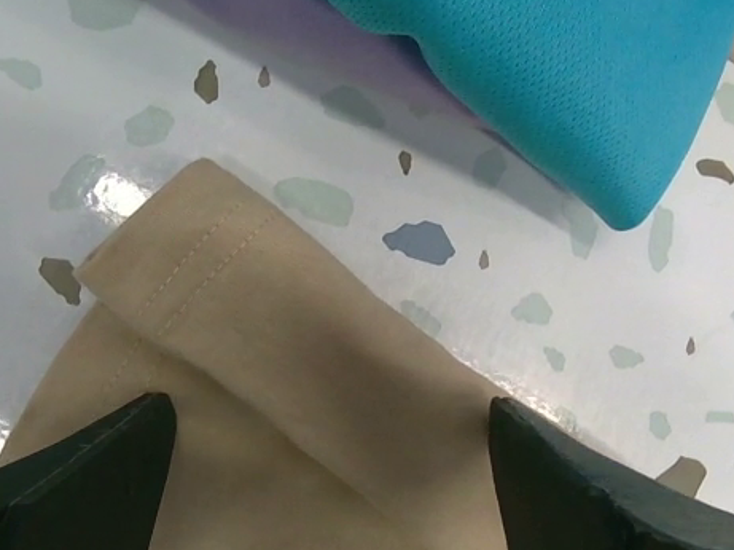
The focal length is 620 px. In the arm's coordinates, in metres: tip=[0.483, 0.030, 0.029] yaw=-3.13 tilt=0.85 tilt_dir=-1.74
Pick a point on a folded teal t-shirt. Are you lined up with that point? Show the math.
Folded teal t-shirt: at (529, 18)
Spot straight below the gripper: (329, 412)
Gap right in the image ≈ 0.030 m
Gap up in the image ≈ 0.078 m
Image right, in the arm's axes = (cos(yaw), sin(yaw)) = (cos(-3.13), sin(-3.13)) = (-1.000, -0.012)
Image up, in the arm's axes = (-sin(yaw), cos(yaw)) = (0.012, -1.000)
Move = gap right * image right + gap up * image up = 0.030 * (-1.000, -0.012) + 0.078 * (0.012, -1.000) = (-0.029, -0.078) m
New position = tip + move = (0.483, 0.030) + (-0.029, -0.078) = (0.454, -0.048) m
Distance to move = sqrt((-0.029)^2 + (-0.078)^2) = 0.083 m
Lined up (within 0.02 m)? 0.083 >= 0.02, so no
